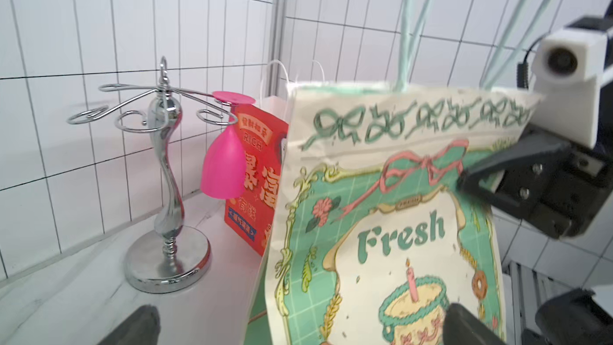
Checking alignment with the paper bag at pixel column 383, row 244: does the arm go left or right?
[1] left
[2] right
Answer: [2]
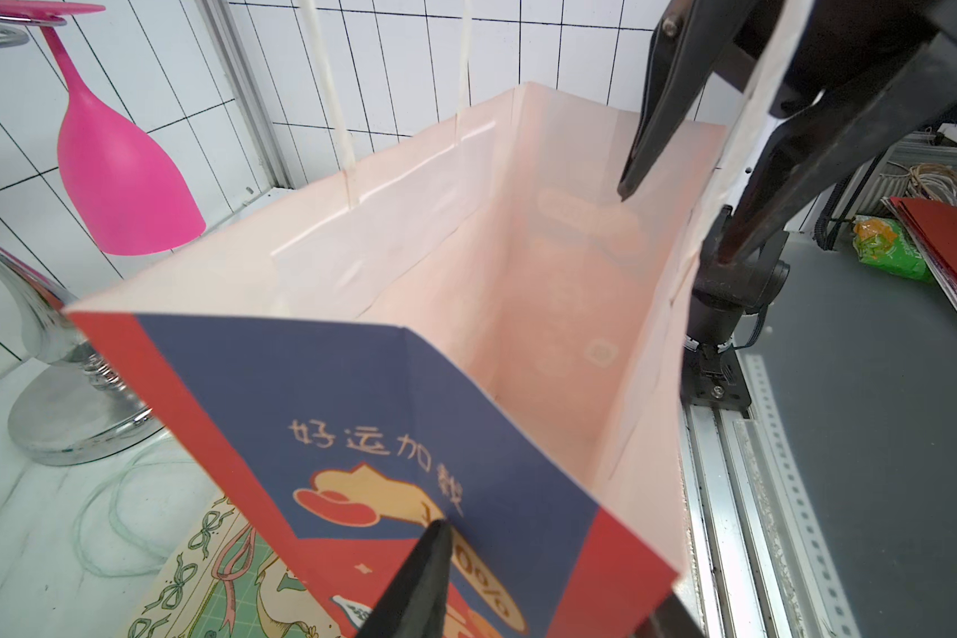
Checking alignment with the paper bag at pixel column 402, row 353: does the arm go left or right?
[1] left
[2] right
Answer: [1]
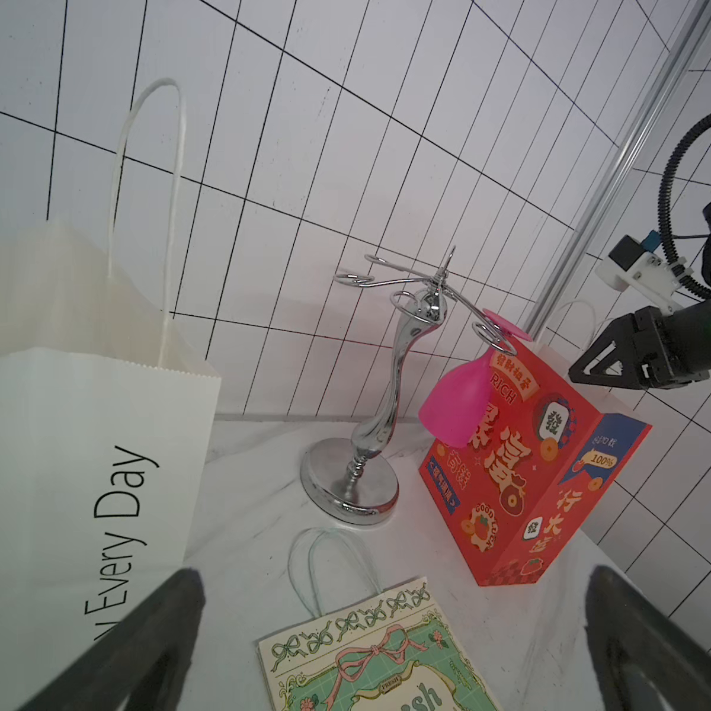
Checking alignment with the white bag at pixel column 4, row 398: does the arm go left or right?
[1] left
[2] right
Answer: [1]
